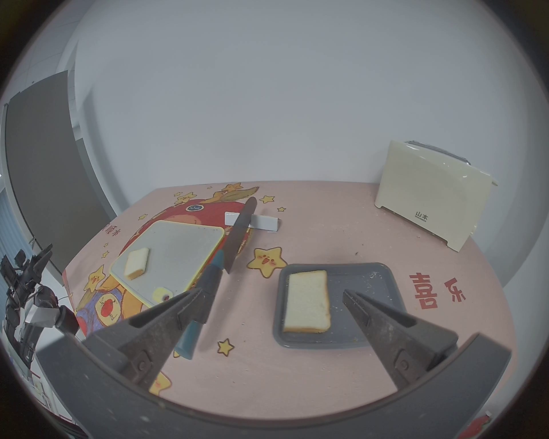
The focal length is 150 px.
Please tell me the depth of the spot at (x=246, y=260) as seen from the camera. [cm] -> Approximately 23.6 cm.
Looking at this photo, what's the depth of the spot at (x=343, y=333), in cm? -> The spot at (x=343, y=333) sits about 12.8 cm away.
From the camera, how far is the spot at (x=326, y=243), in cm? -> Looks like 24.5 cm.
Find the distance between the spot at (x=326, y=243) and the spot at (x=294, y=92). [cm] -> It comes to 40.0 cm.
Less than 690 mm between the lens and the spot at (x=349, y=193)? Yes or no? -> Yes
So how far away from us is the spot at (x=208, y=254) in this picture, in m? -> It's roughly 0.249 m from the lens.
